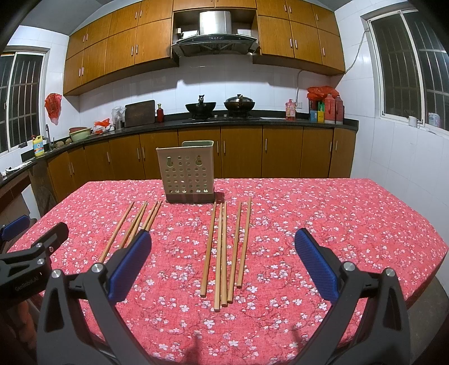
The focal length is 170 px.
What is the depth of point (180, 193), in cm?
42.9
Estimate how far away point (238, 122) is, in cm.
146.1
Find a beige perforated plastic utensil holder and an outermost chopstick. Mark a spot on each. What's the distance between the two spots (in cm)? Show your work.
Beige perforated plastic utensil holder: pixel (186, 168), depth ~ 39.9 cm
Outermost chopstick: pixel (212, 216), depth ~ 37.0 cm
Offset across the image ~ 12.5 cm
Depth offset = 39.9 - 37.0 = 2.9 cm
Straight-line distance = sqrt(offset across the image**2 + depth offset**2) = sqrt(12.5**2 + 2.9**2) = 12.8 cm
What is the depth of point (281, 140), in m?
1.53
